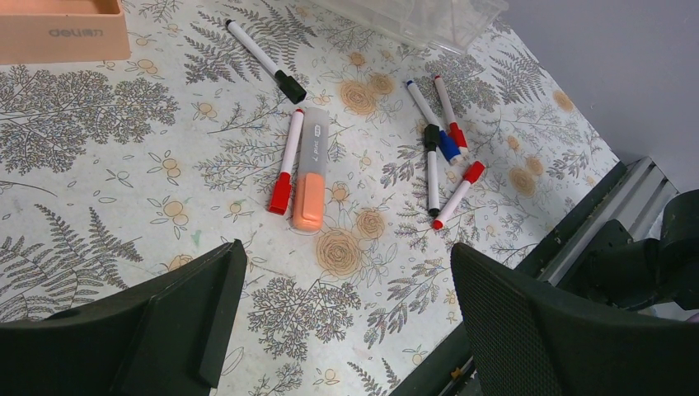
What's the camera depth reading for the orange highlighter?
1) 27.9 centimetres
2) 57.0 centimetres
1)

How wide is the orange highlighter, so I know how far to open the claw?
1) 1.2 centimetres
2) 2.3 centimetres
2)

Work out how far the red-capped marker located at (471, 175) is from the camera's viewpoint.
1) 59.9 centimetres
2) 95.5 centimetres
3) 37.6 centimetres
3)

